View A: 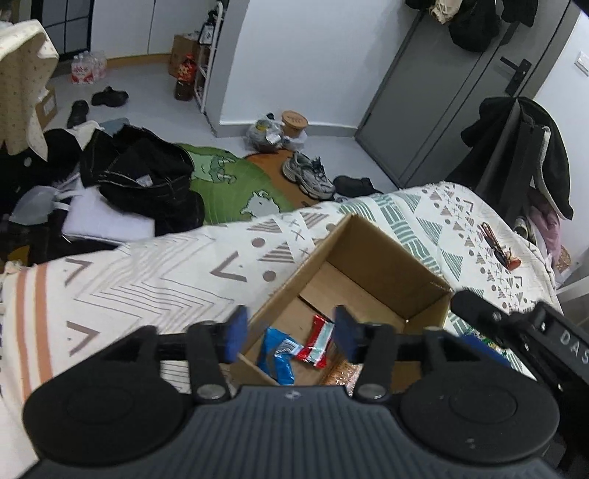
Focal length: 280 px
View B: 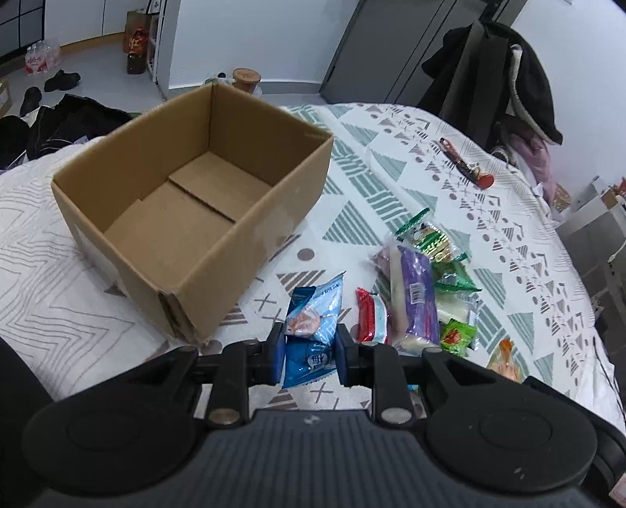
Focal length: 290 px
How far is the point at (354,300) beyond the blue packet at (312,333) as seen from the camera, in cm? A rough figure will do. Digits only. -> 14
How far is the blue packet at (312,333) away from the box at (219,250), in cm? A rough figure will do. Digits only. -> 7
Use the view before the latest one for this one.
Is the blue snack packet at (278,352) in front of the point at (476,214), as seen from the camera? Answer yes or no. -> yes
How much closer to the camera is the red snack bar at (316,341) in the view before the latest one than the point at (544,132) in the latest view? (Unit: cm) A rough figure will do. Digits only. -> 31
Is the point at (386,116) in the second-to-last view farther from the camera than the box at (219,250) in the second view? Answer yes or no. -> yes
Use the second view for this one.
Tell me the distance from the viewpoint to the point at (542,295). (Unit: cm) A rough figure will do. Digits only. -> 39
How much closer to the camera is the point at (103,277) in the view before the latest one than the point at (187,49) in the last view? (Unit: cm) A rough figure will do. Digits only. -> 68
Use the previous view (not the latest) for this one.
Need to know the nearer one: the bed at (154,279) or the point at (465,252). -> bed at (154,279)
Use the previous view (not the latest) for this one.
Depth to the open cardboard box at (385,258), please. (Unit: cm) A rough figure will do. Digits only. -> 30
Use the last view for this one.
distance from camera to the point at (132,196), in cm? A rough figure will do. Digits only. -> 25
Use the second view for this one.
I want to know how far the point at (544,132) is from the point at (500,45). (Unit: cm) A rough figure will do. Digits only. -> 29
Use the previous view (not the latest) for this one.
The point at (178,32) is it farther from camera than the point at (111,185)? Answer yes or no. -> yes
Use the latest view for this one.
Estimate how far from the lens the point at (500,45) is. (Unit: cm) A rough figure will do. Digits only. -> 46
